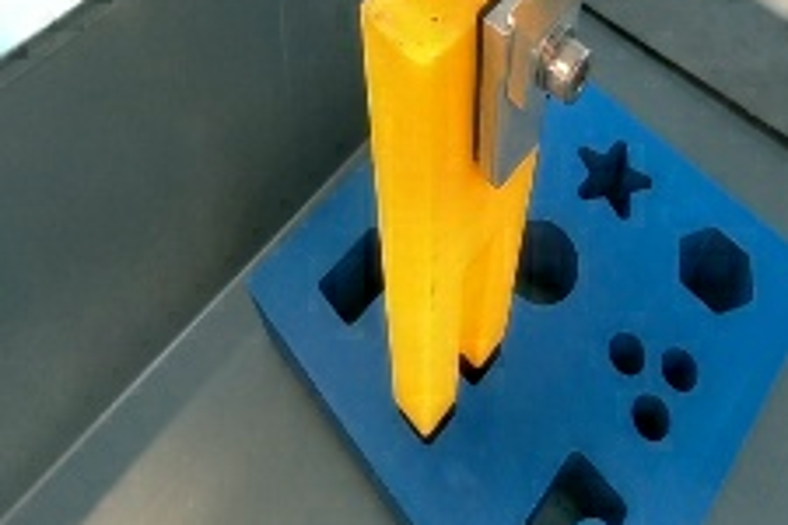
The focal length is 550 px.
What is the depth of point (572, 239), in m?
0.31
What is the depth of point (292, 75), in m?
0.35
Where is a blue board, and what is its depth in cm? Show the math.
Position in the image: (656, 320)
Edge pixels: (404, 513), (687, 162)
Apparent span = √((687 - 404)² + (513 - 162)²) = 451 px
Physical span ≈ 22.7 cm
Distance from the camera = focal length · physical span / apparent span = 550 · 22.7 / 451 = 27.7 cm
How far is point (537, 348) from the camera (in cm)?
28.2
